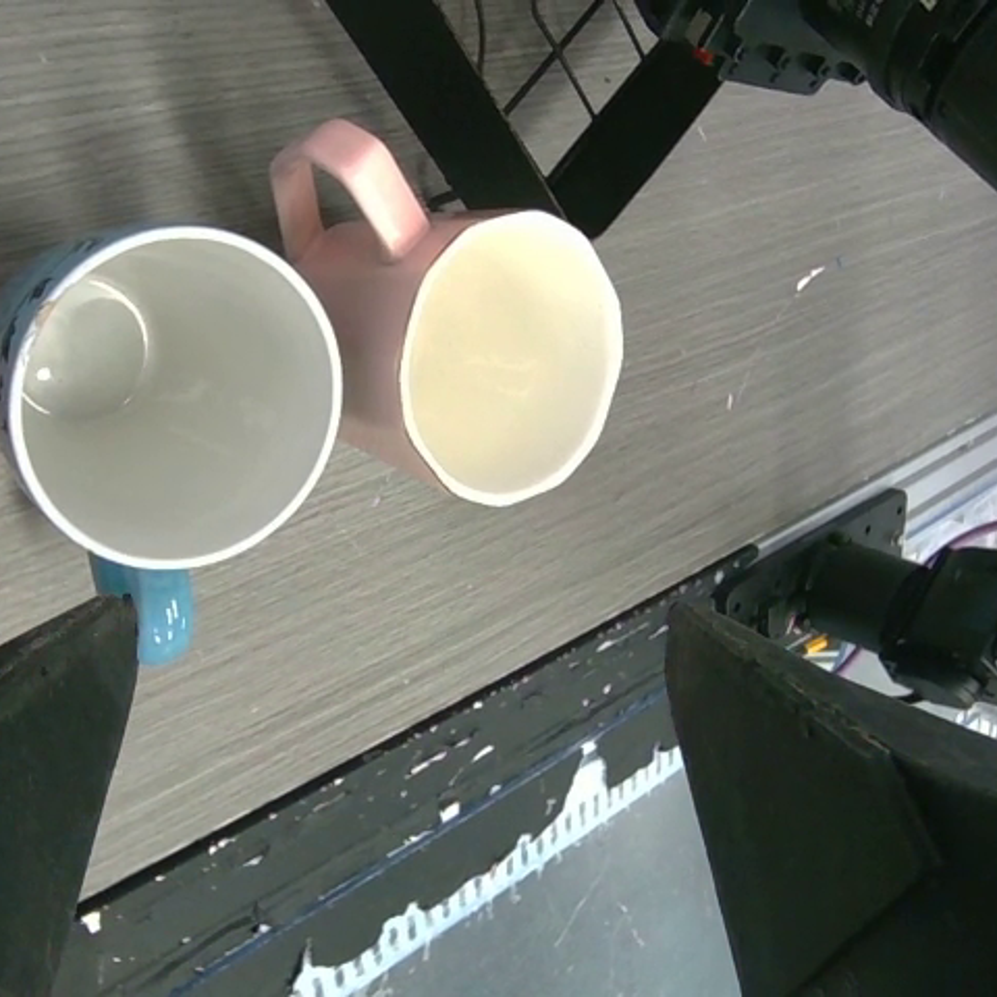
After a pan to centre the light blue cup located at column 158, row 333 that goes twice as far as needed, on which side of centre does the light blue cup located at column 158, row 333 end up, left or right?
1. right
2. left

1

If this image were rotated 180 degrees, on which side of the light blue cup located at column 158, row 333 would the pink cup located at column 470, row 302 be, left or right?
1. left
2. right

1

